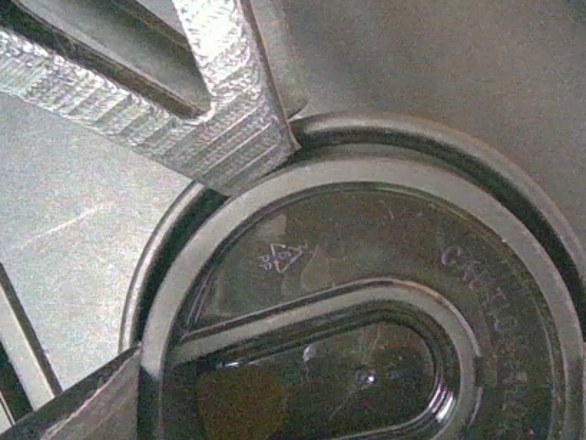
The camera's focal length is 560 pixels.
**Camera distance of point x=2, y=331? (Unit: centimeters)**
The camera is 22 cm from point x=2, y=331.

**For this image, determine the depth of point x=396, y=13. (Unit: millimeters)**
Roughly 213 mm from the viewpoint.

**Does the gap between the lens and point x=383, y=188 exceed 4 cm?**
yes

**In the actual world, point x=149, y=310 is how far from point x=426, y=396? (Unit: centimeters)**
5 cm or so.

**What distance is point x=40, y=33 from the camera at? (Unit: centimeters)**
Approximately 9 cm.

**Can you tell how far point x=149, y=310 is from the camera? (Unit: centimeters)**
It's 10 cm away.

